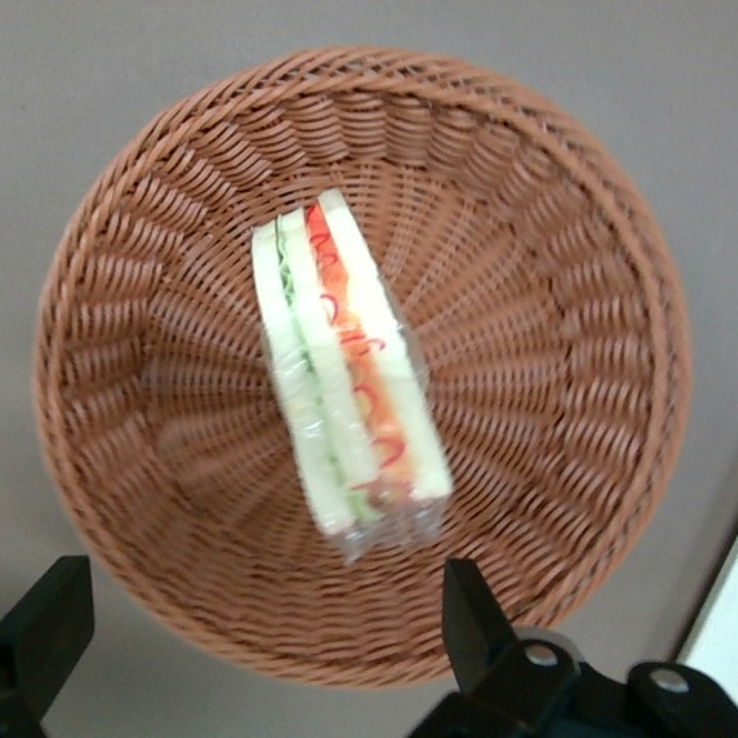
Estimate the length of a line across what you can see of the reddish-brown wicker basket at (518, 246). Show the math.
Real size ≈ 28.8 cm
Edges: (64, 502), (655, 227)
Size in pixels = √((655 - 64)² + (502 - 227)²) = 652 px
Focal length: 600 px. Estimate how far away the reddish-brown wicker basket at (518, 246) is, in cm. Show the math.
Depth = focal length × real size / size in pixels = 600 × 28.8 / 652 = 26.5 cm
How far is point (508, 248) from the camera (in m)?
0.290
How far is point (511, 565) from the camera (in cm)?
30.3
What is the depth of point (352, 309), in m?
0.221
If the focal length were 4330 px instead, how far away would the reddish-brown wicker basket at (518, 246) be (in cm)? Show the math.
Depth = focal length × real size / size in pixels = 4330 × 28.8 / 652 = 191.3 cm
